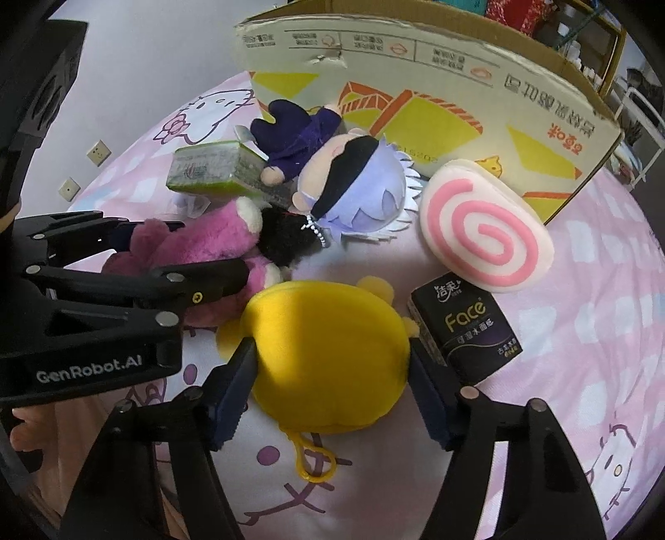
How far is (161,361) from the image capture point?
0.06 meters

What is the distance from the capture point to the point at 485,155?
12.4 centimetres

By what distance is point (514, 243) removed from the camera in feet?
0.34

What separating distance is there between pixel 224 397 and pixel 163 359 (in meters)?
0.02

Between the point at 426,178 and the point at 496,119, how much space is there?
3.09 inches

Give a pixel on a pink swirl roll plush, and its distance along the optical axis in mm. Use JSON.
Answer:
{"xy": [486, 224], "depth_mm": 107}

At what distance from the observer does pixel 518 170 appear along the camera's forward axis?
117 mm

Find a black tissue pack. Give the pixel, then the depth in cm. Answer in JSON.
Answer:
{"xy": [465, 332], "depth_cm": 11.9}

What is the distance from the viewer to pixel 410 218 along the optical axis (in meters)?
0.16

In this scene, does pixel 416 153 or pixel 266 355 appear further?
pixel 416 153

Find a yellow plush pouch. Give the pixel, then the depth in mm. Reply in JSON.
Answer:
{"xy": [328, 353], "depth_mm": 103}

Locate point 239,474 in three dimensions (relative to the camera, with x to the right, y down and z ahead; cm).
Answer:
(-5.9, 12.8, 12.1)

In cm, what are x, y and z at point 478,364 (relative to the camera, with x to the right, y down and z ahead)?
(7.6, 4.5, 11.0)

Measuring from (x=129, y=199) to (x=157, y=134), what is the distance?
0.14m

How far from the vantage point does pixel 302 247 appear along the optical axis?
0.494 feet

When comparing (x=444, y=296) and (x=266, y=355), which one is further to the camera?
(x=444, y=296)

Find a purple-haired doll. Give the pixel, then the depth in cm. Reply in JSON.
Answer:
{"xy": [344, 191], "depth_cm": 13.2}

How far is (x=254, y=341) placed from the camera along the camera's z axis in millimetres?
108

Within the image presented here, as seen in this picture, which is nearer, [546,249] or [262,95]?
[546,249]

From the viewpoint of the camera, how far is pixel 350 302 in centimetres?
10.5

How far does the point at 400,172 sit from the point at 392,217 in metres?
0.03
